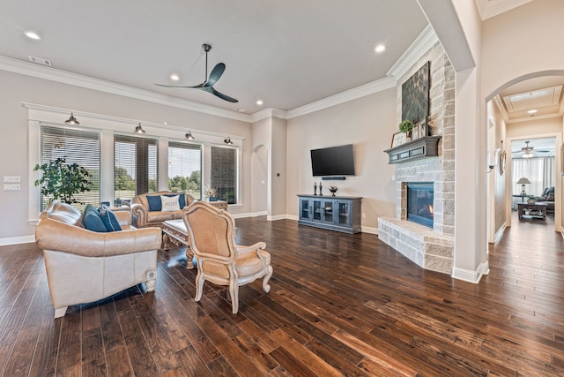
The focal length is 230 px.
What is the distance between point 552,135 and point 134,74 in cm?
980

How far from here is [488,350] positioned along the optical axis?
1.67 meters

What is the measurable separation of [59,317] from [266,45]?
4294 mm

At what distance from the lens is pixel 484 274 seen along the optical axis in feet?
10.1

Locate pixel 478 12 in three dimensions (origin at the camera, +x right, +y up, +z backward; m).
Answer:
(2.34, 2.09, -2.79)

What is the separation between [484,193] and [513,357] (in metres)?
2.16

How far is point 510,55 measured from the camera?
277 centimetres

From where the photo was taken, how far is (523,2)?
105 inches

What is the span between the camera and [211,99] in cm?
633

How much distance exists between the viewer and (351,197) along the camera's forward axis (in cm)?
557

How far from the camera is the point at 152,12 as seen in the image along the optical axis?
311 centimetres

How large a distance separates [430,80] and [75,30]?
5450 mm

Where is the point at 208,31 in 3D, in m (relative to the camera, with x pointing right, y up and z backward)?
(-1.10, 2.34, -3.49)

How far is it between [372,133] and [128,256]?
520cm

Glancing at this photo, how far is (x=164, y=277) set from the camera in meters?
2.97

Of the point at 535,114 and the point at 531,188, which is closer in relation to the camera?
the point at 535,114

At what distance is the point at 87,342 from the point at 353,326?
2.07 m

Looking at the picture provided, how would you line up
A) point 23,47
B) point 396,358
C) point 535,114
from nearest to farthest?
point 396,358
point 23,47
point 535,114

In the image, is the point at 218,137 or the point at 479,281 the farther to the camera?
the point at 218,137

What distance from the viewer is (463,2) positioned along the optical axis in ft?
7.17

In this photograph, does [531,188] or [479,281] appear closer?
[479,281]

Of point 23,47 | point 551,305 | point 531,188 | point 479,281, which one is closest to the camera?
point 551,305

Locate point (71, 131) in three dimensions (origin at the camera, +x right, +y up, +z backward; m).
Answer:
(-4.50, 1.21, -5.00)
